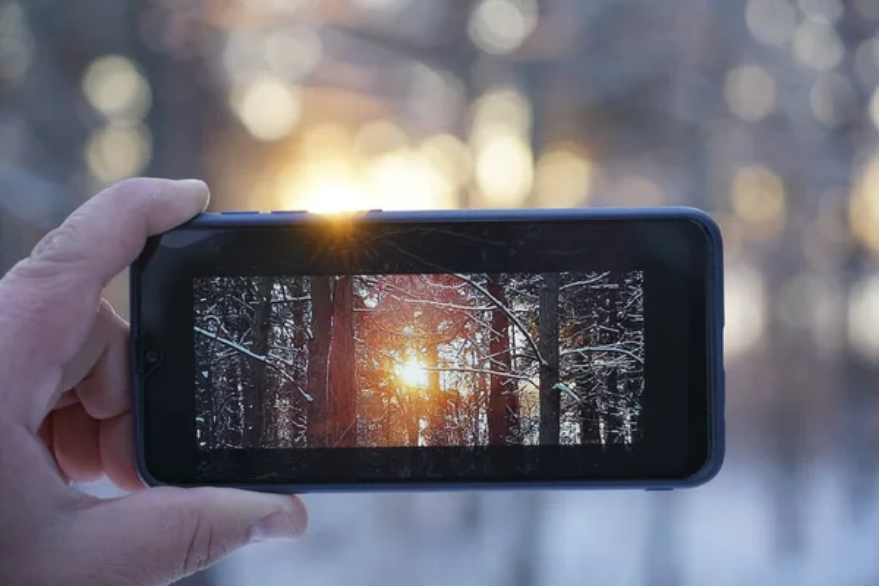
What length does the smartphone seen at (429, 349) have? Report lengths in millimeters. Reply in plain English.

End to end, the smartphone seen at (429, 349) spans about 156 mm.

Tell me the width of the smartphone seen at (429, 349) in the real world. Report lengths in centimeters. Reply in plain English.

Edge to edge, the smartphone seen at (429, 349) spans 7.3 cm.

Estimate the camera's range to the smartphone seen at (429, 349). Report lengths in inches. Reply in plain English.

In camera coordinates, the smartphone seen at (429, 349) has a depth of 9.5 in.

